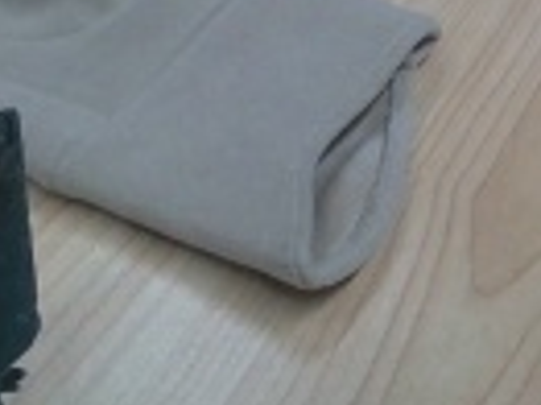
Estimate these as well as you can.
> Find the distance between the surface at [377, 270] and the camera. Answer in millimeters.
170 millimeters
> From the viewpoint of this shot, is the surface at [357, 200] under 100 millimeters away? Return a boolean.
False
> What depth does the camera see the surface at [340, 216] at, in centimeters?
17.5 centimeters
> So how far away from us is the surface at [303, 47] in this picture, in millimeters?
210 millimeters
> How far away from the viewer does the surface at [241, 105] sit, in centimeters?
19.7 centimeters
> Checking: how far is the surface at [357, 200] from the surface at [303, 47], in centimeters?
4.9 centimeters
